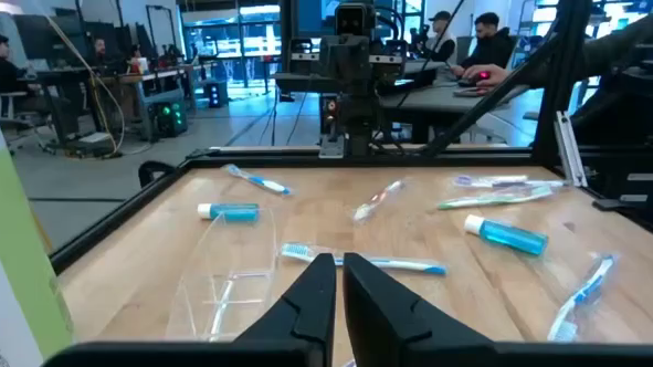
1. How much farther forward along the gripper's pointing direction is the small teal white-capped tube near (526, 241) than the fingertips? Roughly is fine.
approximately 11 inches
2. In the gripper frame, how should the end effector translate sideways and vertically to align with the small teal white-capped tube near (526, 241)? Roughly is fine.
right 10 inches, down 5 inches
